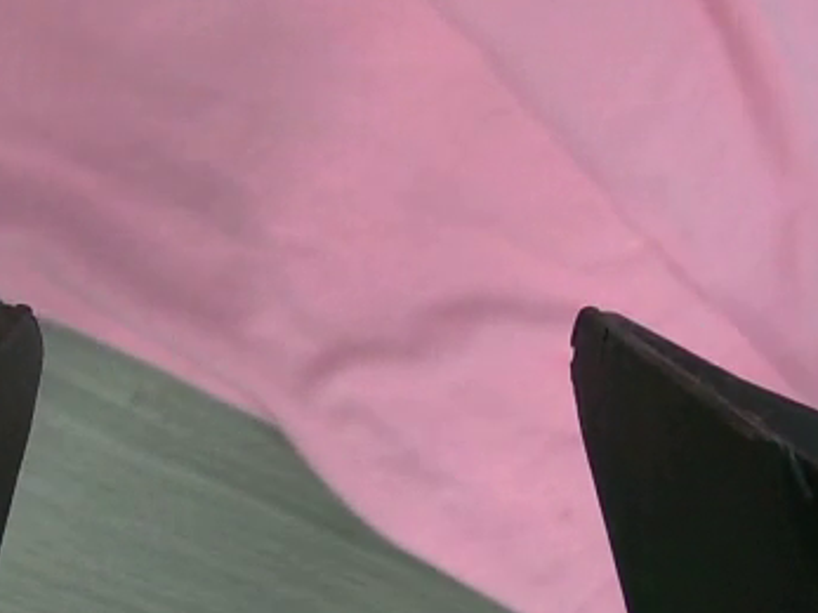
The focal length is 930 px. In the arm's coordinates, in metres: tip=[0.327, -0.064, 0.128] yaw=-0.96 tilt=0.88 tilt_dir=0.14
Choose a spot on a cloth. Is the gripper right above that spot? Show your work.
Cloth: pixel (347, 15)
Spot straight below the gripper: (104, 244)
Offset right in the picture ~ 0.071 m
Offset up in the picture ~ 0.063 m
Picture right, in the arm's axes = (cos(yaw), sin(yaw)) = (cos(-0.96), sin(-0.96)) = (0.574, -0.819)
Picture up, in the arm's axes = (-sin(yaw), cos(yaw)) = (0.819, 0.574)
Move = offset right * picture right + offset up * picture up = 0.071 * (0.574, -0.819) + 0.063 * (0.819, 0.574) = (0.092, -0.022) m
New position = tip + move = (0.327, -0.064) + (0.092, -0.022) = (0.419, -0.086) m
Distance to move = sqrt(0.092**2 + (-0.022)**2) = 0.095 m
Lined up (within 0.02 m)? 0.095 >= 0.02, so no
